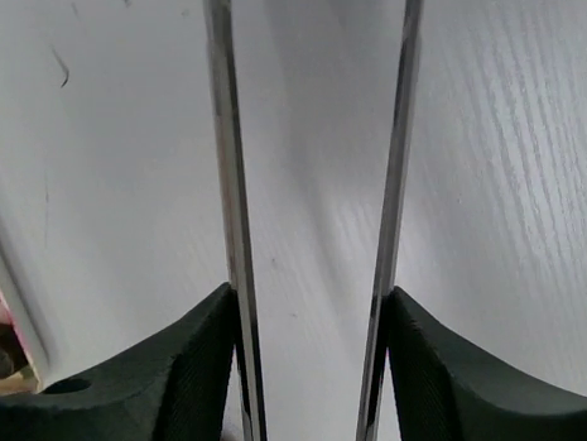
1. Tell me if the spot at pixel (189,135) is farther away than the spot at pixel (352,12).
Yes
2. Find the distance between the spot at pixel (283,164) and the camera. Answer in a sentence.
The spot at pixel (283,164) sits 0.207 m from the camera.
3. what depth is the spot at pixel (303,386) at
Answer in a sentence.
The spot at pixel (303,386) is at a depth of 0.249 m.
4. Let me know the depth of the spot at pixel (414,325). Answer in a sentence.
The distance between the lens and the spot at pixel (414,325) is 0.112 m.
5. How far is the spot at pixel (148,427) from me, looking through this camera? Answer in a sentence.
Along the camera's viewing axis, the spot at pixel (148,427) is 0.074 m out.
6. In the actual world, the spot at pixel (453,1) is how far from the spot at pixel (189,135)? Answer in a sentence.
From the spot at pixel (453,1) to the spot at pixel (189,135) it is 0.114 m.
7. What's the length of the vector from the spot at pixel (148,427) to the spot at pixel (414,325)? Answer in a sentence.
The Euclidean distance from the spot at pixel (148,427) to the spot at pixel (414,325) measures 0.063 m.
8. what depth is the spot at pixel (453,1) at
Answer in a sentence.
The camera sees the spot at pixel (453,1) at a depth of 0.174 m.
